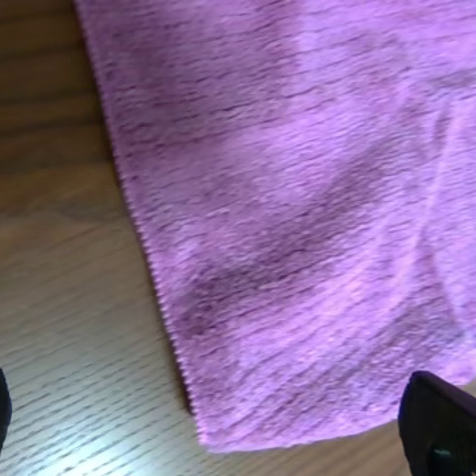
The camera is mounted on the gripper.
Q: Can you see if the cloth @ x=343, y=131 is left of the fingertips?
A: No
Q: Estimate how much forward motion is left before the fingertips draw level with the cloth @ x=343, y=131. Report lengths in centimetres.
A: 12.8 cm
Q: need the TCP aimed at the cloth @ x=343, y=131, camera frame up or down?
A: Up
